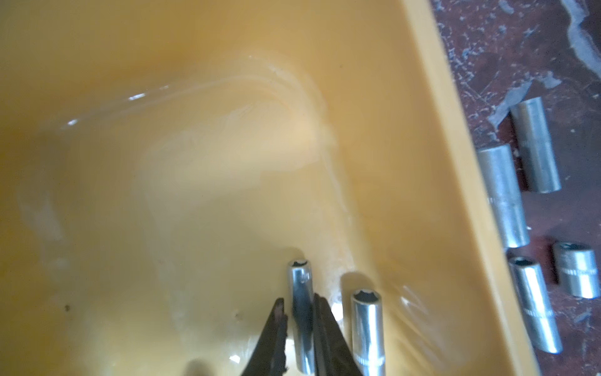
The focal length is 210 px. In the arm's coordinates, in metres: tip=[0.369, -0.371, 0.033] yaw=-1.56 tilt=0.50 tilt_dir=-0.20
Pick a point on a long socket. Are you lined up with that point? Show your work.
Long socket: at (299, 267)
Where the gripper would land: (299, 305)
Gap right in the picture ≈ 0.000 m
Gap up in the picture ≈ 0.016 m
Picture right, in the arm's axes = (cos(yaw), sin(yaw)) = (cos(-1.56), sin(-1.56)) = (0.011, -1.000)
Picture up, in the arm's axes = (-sin(yaw), cos(yaw)) = (1.000, 0.011)
Move = gap right × picture right + gap up × picture up = 0.000 × (0.011, -1.000) + 0.016 × (1.000, 0.011) = (0.016, 0.000) m
Goal = tip + move = (0.369, -0.371) + (0.016, 0.000) = (0.385, -0.371) m
Length of the move = √(0.016² + 0.000²) = 0.016 m
Lined up (within 0.02 m)? 0.016 < 0.02, so yes
